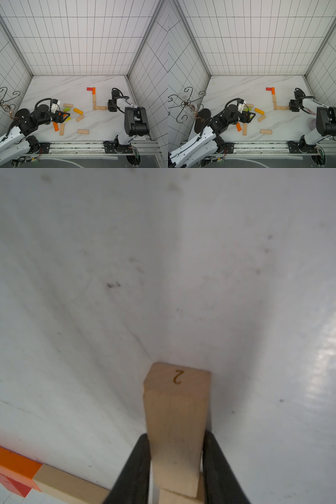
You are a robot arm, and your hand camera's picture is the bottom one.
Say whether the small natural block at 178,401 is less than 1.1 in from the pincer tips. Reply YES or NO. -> NO.
